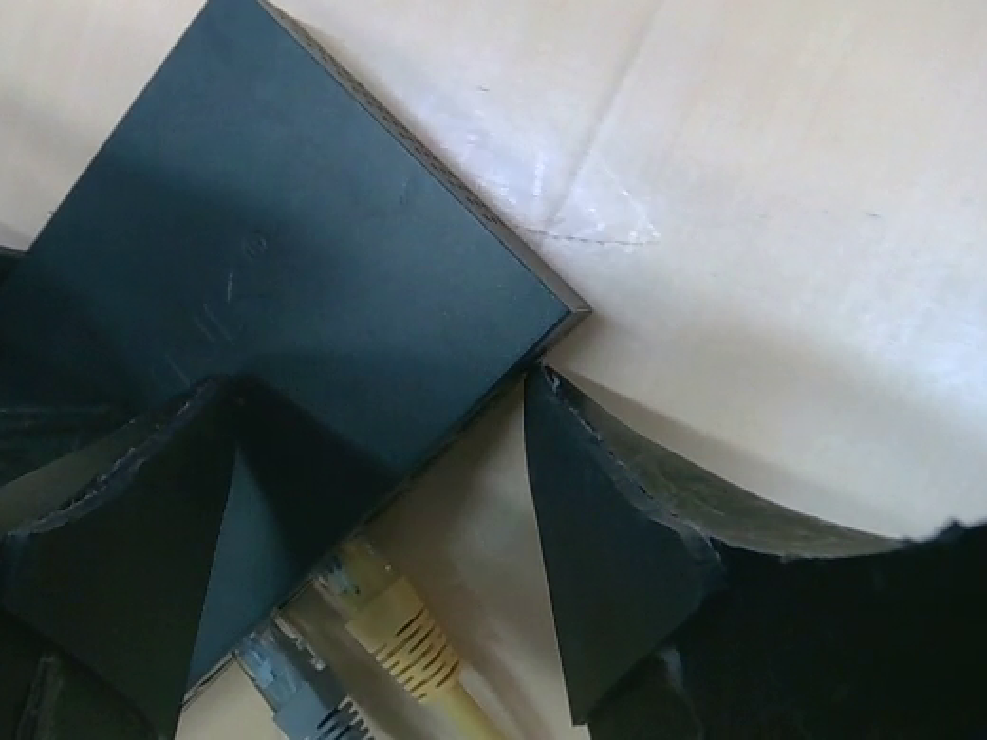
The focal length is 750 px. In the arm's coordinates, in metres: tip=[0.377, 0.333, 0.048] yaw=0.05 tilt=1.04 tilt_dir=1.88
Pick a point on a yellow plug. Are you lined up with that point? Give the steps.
Yellow plug: pixel (388, 617)
Going straight down, the gripper lands at: (379, 386)
Gap right in the picture: about -0.002 m
Gap up in the picture: about -0.047 m
Picture right, in the arm's axes = (cos(yaw), sin(yaw)) = (cos(0.05), sin(0.05)) = (0.999, 0.050)
Picture up, in the arm's axes = (-sin(yaw), cos(yaw)) = (-0.050, 0.999)
Move = gap right * picture right + gap up * picture up = -0.002 * (0.999, 0.050) + (-0.047) * (-0.050, 0.999) = (0.000, -0.047) m
Target = tip + move = (0.377, 0.333) + (0.000, -0.047) = (0.377, 0.286) m
Distance to move = sqrt(0.000^2 + (-0.047)^2) = 0.047 m
Lined up (within 0.02 m)? 0.047 >= 0.02, so no
